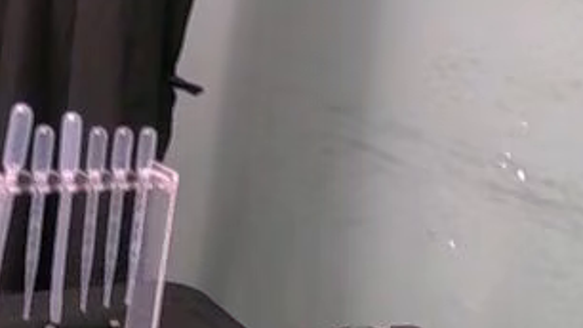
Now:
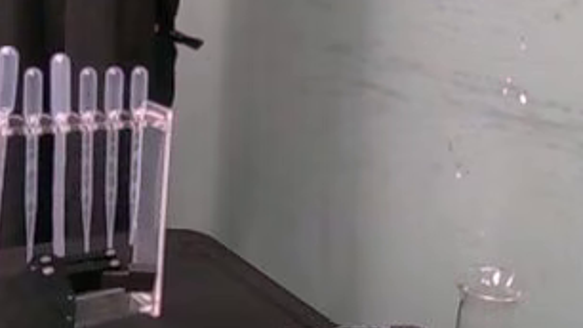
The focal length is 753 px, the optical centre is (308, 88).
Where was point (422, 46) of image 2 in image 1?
[422, 113]
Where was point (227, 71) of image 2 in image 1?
[224, 118]
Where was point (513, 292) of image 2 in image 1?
out of view
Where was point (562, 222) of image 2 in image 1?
[555, 301]
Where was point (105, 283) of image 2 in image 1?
out of view
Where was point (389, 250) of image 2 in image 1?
[378, 314]
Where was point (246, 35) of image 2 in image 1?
[246, 85]
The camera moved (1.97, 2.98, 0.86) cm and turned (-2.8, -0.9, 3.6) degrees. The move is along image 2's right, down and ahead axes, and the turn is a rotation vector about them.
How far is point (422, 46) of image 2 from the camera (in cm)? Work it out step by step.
Same point in image 1: (422, 113)
Lens distortion: small
Without the rotation = (422, 113) rotated by (2.8, 0.9, -3.6) degrees = (434, 69)
Shift in y = 69 - 46 = 23 px
Pixels from centre = 69 - 88 = -19 px
Depth = (focal length * move down - pixels from centre * move ahead) / shift = (753 * 2.98 - (-19) * 0.86) / 23 = (2243.94 - (-16.34)) / 23 = 2260.28 / 23 = 98.3 cm
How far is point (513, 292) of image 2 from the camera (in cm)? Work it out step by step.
Same point in image 1: out of view, so can't triangulate
Depth ≈ 43.9 cm
